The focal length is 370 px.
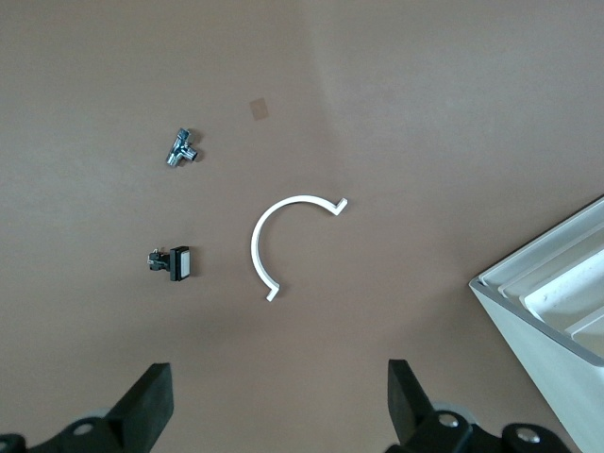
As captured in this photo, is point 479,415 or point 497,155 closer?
point 497,155

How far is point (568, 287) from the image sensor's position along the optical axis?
0.433 metres

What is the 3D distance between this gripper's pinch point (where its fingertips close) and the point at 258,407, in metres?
0.517

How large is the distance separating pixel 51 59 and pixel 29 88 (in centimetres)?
5.5

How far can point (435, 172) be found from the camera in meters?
0.562

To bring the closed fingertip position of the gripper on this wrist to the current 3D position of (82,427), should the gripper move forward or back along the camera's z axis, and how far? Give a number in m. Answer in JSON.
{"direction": "back", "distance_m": 0.060}

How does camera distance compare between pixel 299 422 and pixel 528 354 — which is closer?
pixel 528 354

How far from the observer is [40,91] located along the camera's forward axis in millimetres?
550

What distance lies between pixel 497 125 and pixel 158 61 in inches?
20.50

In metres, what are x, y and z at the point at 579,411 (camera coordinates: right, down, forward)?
(0.341, 0.224, 0.451)

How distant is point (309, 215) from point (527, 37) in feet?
1.362

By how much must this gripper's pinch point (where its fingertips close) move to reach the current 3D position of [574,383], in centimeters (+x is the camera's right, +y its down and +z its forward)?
(30.8, 10.7, 23.7)

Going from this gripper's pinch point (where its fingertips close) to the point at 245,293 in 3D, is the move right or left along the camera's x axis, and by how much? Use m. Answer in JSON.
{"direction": "left", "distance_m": 0.085}

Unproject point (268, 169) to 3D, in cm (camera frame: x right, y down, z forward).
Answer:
(-5.6, -9.4, 56.3)

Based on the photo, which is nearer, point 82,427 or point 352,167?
point 82,427

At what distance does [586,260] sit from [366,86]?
0.365m

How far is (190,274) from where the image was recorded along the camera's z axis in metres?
0.587

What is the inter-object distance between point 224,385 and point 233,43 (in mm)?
544

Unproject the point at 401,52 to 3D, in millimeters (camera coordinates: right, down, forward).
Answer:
(143, -264, 538)

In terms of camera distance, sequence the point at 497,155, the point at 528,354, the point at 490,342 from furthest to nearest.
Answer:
the point at 490,342 → the point at 497,155 → the point at 528,354

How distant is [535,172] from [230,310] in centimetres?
52.7

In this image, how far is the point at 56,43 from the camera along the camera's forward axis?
540 millimetres

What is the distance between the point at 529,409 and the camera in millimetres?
615

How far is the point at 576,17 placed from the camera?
0.529m

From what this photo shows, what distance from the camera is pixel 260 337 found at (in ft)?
1.973

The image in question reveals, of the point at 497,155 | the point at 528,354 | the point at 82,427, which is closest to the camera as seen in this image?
the point at 82,427

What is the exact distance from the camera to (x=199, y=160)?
1.845ft
